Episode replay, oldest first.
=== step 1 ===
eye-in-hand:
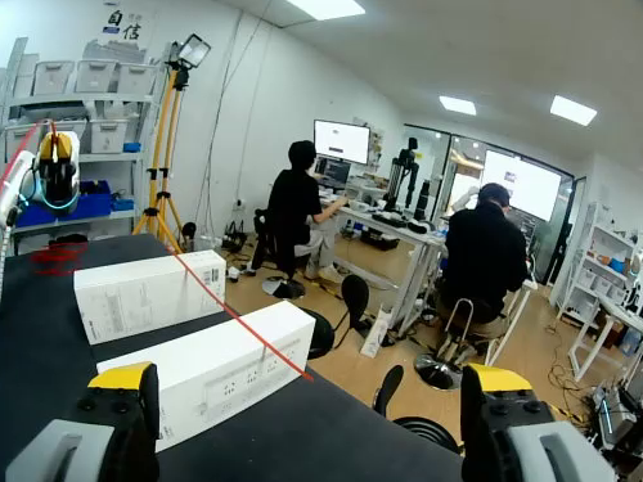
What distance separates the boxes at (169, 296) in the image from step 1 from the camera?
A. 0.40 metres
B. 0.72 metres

A

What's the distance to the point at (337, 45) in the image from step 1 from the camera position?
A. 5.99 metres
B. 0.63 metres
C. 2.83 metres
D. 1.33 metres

C

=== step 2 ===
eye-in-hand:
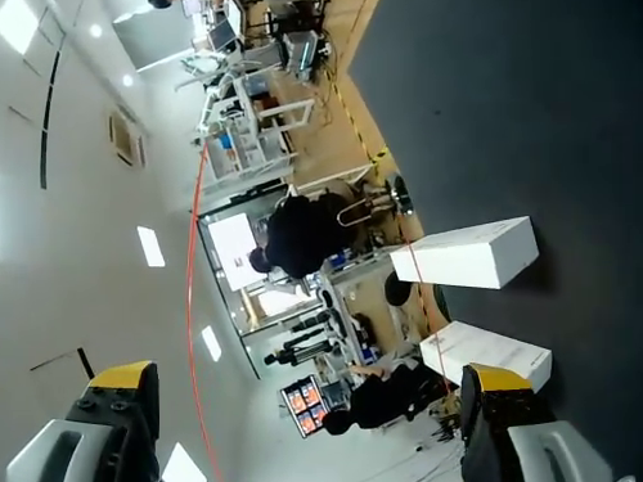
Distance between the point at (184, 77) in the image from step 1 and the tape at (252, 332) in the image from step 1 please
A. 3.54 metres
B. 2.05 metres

B

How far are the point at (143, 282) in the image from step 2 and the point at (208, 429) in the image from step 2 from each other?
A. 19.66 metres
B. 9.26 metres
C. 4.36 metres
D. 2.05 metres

D

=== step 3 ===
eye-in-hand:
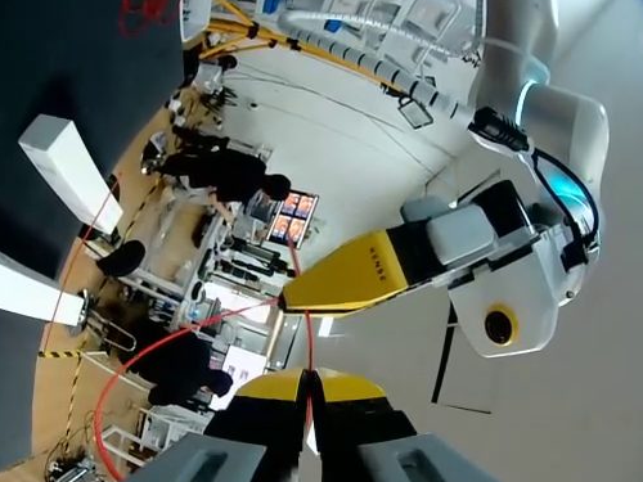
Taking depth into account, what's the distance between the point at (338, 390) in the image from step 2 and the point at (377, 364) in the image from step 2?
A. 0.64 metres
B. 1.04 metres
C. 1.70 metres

A

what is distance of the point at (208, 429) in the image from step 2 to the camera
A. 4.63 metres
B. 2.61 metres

B

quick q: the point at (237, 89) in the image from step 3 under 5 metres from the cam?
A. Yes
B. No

A

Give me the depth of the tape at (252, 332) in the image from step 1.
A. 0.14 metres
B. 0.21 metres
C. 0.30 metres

C

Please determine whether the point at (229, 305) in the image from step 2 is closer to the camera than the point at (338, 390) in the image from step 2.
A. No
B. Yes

A

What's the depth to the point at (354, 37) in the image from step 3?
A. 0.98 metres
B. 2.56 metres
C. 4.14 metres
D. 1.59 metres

D

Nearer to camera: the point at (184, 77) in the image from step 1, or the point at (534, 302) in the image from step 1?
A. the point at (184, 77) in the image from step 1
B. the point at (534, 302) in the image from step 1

A

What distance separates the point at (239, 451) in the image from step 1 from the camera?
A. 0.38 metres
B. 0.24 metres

B

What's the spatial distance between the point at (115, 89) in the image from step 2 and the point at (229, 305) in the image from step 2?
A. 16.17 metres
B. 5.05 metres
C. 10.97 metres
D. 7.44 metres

B

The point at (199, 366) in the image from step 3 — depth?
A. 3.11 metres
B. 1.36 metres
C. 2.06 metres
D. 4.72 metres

B

